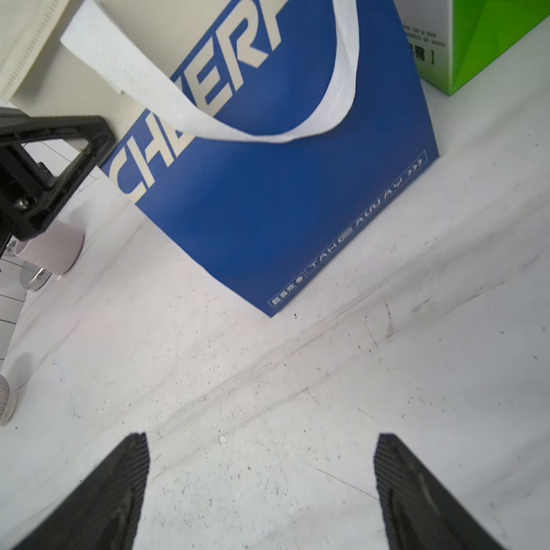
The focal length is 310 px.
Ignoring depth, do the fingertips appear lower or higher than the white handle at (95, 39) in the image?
lower
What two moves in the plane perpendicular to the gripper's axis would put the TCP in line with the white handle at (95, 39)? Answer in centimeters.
left 8.2 centimeters, then up 11.7 centimeters
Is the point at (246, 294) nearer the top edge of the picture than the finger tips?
yes
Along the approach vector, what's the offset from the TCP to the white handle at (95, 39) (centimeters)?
11.8 centimeters
